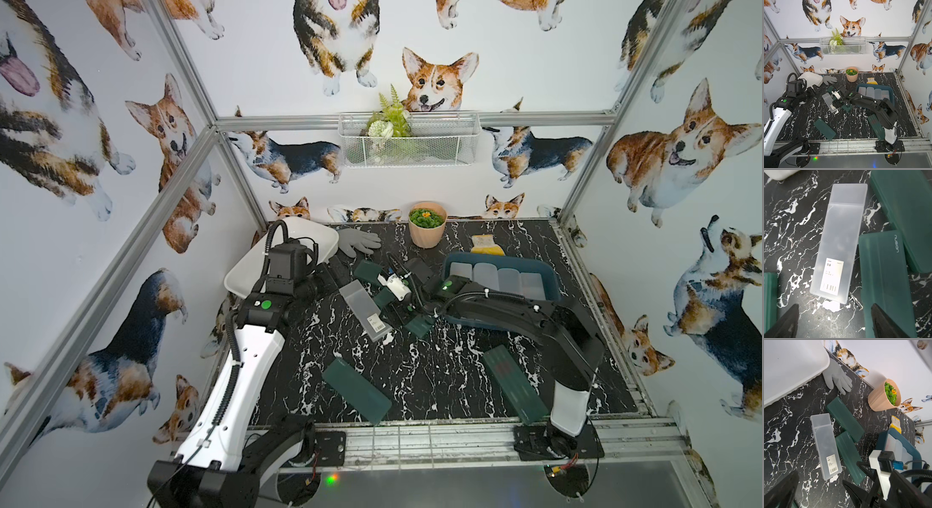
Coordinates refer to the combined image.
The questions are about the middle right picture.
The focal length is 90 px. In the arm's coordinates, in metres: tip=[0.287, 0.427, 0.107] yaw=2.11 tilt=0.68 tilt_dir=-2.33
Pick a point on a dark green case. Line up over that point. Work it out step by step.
Dark green case: at (883, 278)
Where the gripper would land: (845, 292)
Gap right in the picture ≈ 0.063 m
Gap up in the picture ≈ 0.027 m
Picture right, in the arm's axes = (cos(yaw), sin(yaw)) = (cos(2.11), sin(2.11)) = (-0.513, 0.858)
Picture up, in the arm's axes = (-sin(yaw), cos(yaw)) = (-0.858, -0.513)
Move = gap right × picture right + gap up × picture up = 0.063 × (-0.513, 0.858) + 0.027 × (-0.858, -0.513) = (-0.055, 0.040) m
Target = tip + move = (0.287, 0.427) + (-0.055, 0.040) = (0.232, 0.467) m
Distance to move = √((-0.055)² + 0.040²) = 0.068 m
Lined up before the move (within 0.02 m)? 0.068 ≥ 0.02, so no
